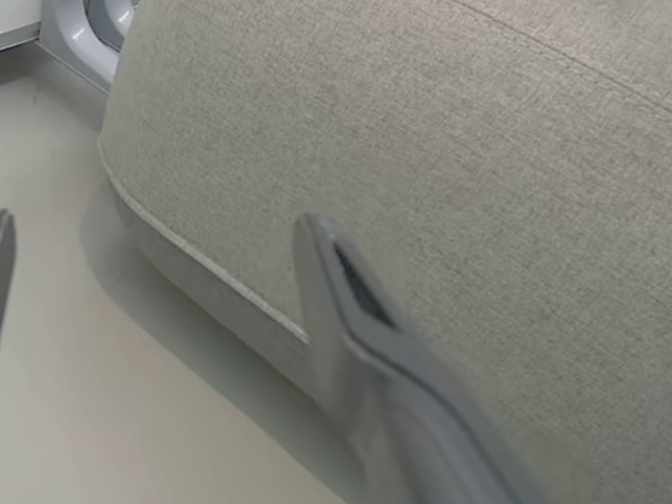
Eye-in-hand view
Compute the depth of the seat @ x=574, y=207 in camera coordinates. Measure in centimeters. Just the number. 34.8
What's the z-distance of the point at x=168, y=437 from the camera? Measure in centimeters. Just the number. 48.9
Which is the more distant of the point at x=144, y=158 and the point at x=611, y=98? point at x=144, y=158
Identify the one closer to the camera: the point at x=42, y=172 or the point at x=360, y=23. point at x=360, y=23
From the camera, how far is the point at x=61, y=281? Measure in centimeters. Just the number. 53.7
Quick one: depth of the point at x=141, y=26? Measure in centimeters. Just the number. 42.0
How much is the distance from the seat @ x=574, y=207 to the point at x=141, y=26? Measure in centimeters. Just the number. 26.4
